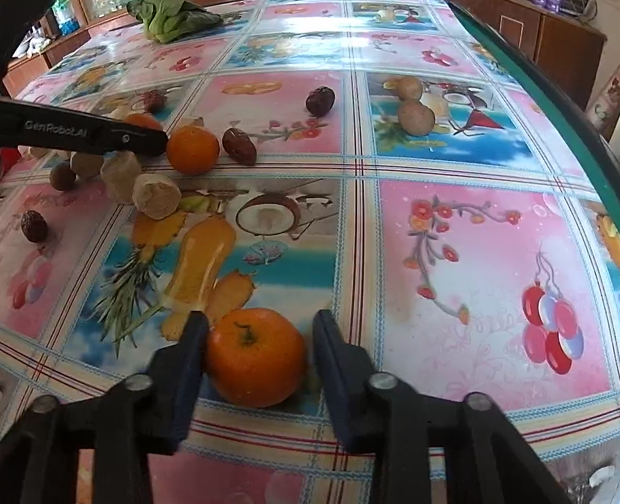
Q1. Based on this photo, what's the distance between the point at [58, 126] and the point at [413, 333]? Measure in centimeters.
A1. 17.7 cm.

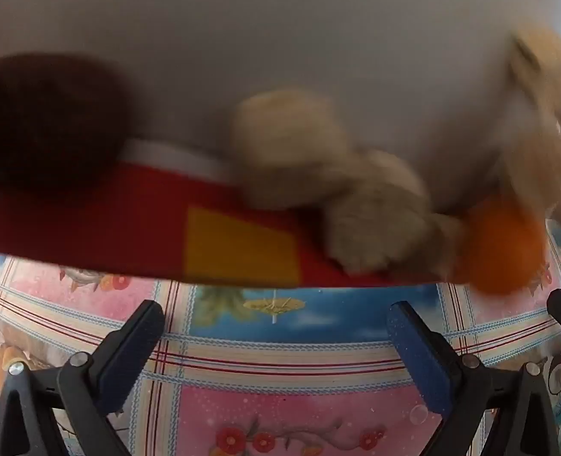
Q2. Based on this photo, what's the distance between the point at [115, 352] and the point at [430, 414]? Measure in centimeters.
A2. 12.9 cm.

